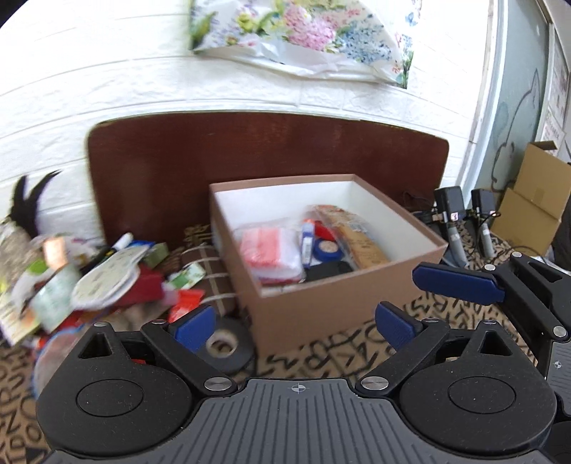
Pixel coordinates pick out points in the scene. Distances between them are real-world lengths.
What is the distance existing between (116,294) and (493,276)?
30.5cm

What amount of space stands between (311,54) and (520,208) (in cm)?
130.1

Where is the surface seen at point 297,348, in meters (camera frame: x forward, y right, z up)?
(0.334, 0.002, -0.139)

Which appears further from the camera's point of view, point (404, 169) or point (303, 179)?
point (404, 169)

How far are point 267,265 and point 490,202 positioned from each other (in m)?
0.616

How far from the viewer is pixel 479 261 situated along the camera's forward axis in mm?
557

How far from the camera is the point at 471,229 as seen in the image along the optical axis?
624 millimetres

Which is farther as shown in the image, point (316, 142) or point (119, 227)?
point (316, 142)

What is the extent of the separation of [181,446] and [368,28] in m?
0.539

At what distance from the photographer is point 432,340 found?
0.078 meters

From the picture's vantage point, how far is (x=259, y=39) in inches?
12.77

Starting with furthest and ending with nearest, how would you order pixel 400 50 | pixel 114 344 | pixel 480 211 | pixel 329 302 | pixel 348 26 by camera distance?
1. pixel 480 211
2. pixel 400 50
3. pixel 348 26
4. pixel 329 302
5. pixel 114 344

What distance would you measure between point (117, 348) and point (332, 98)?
53.6 cm

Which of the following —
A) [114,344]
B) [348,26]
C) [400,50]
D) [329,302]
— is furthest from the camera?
[400,50]

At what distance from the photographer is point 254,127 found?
420mm

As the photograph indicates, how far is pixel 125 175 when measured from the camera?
1.182ft

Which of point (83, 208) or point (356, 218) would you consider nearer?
point (83, 208)

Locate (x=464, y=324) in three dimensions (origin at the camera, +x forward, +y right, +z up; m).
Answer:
(0.388, 0.297, -0.145)

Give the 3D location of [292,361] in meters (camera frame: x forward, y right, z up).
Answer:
(0.314, -0.004, -0.150)

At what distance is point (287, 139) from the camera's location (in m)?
0.459

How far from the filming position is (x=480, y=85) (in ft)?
2.132

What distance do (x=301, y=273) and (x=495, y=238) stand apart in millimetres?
671

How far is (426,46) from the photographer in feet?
1.595
